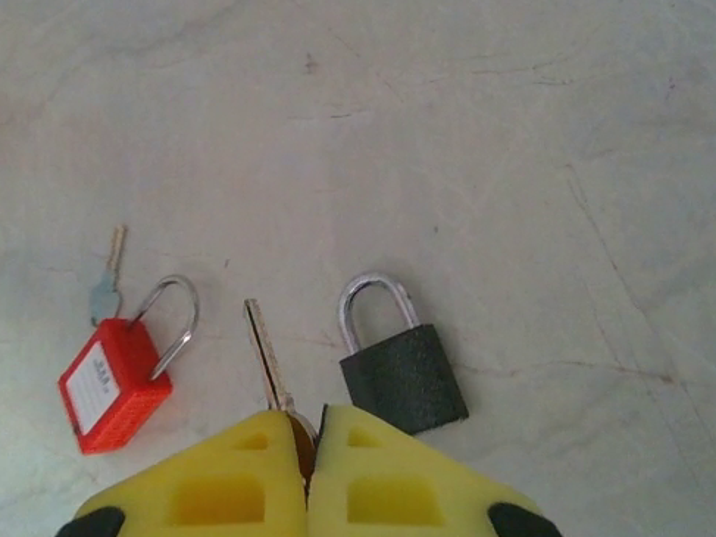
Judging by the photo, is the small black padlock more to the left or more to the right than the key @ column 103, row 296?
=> right
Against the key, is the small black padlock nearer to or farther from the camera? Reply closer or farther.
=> closer
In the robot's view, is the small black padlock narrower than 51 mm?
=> Yes
